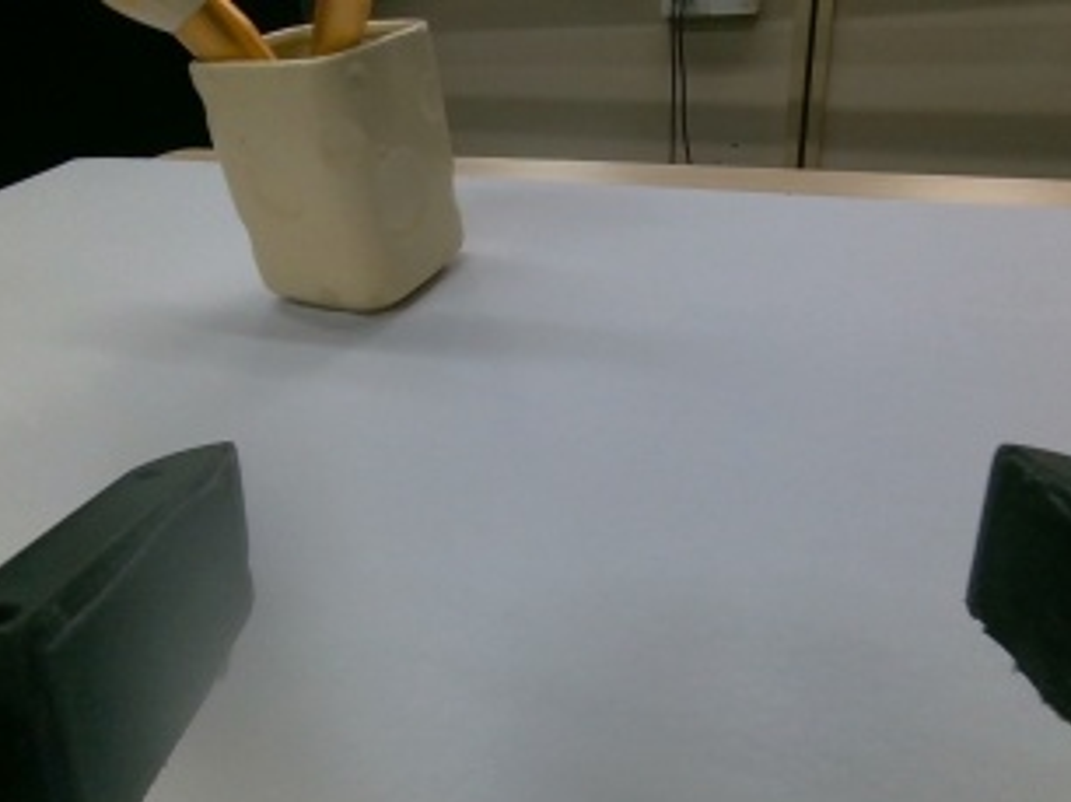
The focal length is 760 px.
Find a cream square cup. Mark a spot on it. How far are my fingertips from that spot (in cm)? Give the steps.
Where the fingertips would meet: at (598, 463), depth ≈ 11.2 cm
Cream square cup: at (330, 134), depth ≈ 29.2 cm
Ahead = object depth - fingertip depth = 29.2 - 11.2 = 18.0 cm
Right of the fingertips ≈ -8.9 cm
Down from the fingertips ≈ -11.6 cm
Distance = sqrt(ahead^2 + right^2 + down^2) = sqrt(18.0^2 + (-8.9)^2 + (-11.6)^2) = 23.2 cm
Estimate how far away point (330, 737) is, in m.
0.173
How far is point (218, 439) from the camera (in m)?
0.277
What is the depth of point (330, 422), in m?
0.278
